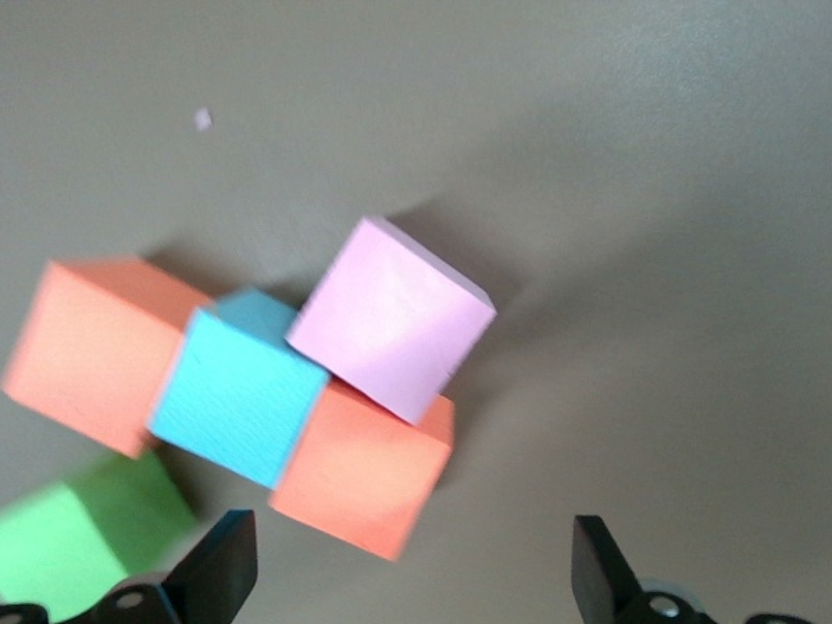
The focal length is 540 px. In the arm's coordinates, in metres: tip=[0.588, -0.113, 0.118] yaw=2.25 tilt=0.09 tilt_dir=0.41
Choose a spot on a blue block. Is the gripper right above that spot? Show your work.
Blue block: at (242, 392)
Where the gripper would land: (428, 458)
Error right in the image: about -0.076 m
Error up in the image: about 0.030 m
Image right, in the arm's axes = (cos(yaw), sin(yaw)) = (cos(2.25), sin(2.25)) = (-0.628, 0.778)
Image up, in the arm's axes = (-sin(yaw), cos(yaw)) = (-0.778, -0.628)
Move = error right * image right + error up * image up = -0.076 * (-0.628, 0.778) + 0.030 * (-0.778, -0.628) = (0.024, -0.078) m
Goal = tip + move = (0.588, -0.113) + (0.024, -0.078) = (0.612, -0.191) m
Distance to move = sqrt(0.024^2 + (-0.078)^2) = 0.082 m
Lined up (within 0.02 m)? 0.082 >= 0.02, so no
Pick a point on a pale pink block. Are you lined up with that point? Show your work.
Pale pink block: at (393, 318)
Where the gripper would land: (428, 458)
Error right in the image: about -0.012 m
Error up in the image: about 0.060 m
Image right, in the arm's axes = (cos(yaw), sin(yaw)) = (cos(2.25), sin(2.25)) = (-0.628, 0.778)
Image up, in the arm's axes = (-sin(yaw), cos(yaw)) = (-0.778, -0.628)
Move = error right * image right + error up * image up = -0.012 * (-0.628, 0.778) + 0.060 * (-0.778, -0.628) = (-0.039, -0.047) m
Goal = tip + move = (0.588, -0.113) + (-0.039, -0.047) = (0.549, -0.160) m
Distance to move = sqrt((-0.039)^2 + (-0.047)^2) = 0.061 m
Lined up (within 0.02 m)? 0.061 >= 0.02, so no
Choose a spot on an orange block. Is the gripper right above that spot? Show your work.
Orange block: at (103, 330)
Where the gripper would land: (428, 458)
Error right in the image: about -0.133 m
Error up in the image: about 0.057 m
Image right, in the arm's axes = (cos(yaw), sin(yaw)) = (cos(2.25), sin(2.25)) = (-0.628, 0.778)
Image up, in the arm's axes = (-sin(yaw), cos(yaw)) = (-0.778, -0.628)
Move = error right * image right + error up * image up = -0.133 * (-0.628, 0.778) + 0.057 * (-0.778, -0.628) = (0.039, -0.139) m
Goal = tip + move = (0.588, -0.113) + (0.039, -0.139) = (0.627, -0.252) m
Distance to move = sqrt(0.039^2 + (-0.139)^2) = 0.144 m
Lined up (within 0.02 m)? 0.144 >= 0.02, so no
